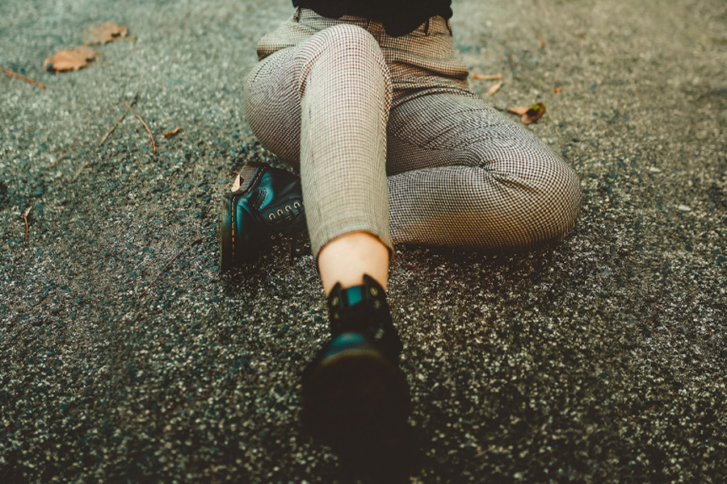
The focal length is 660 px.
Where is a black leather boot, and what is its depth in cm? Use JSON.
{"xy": [258, 213], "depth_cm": 111.4}
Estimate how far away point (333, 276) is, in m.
0.813
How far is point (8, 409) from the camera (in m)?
0.949
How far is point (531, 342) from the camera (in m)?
1.030
